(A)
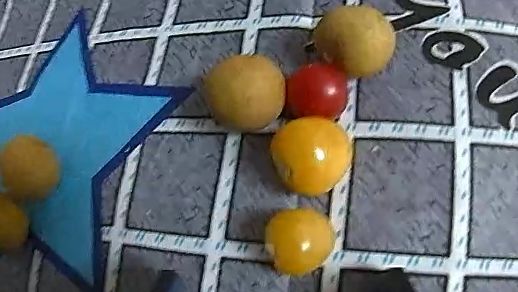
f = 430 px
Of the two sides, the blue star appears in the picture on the left.
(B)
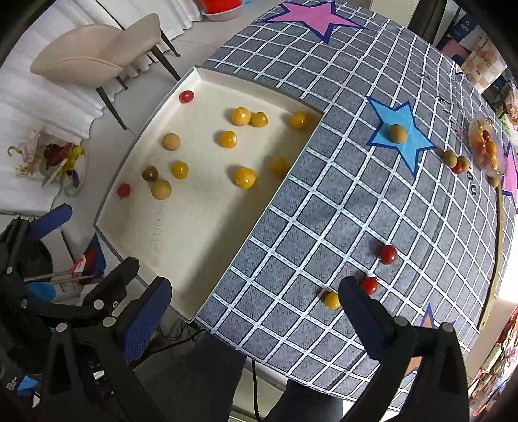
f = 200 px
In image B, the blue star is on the right.
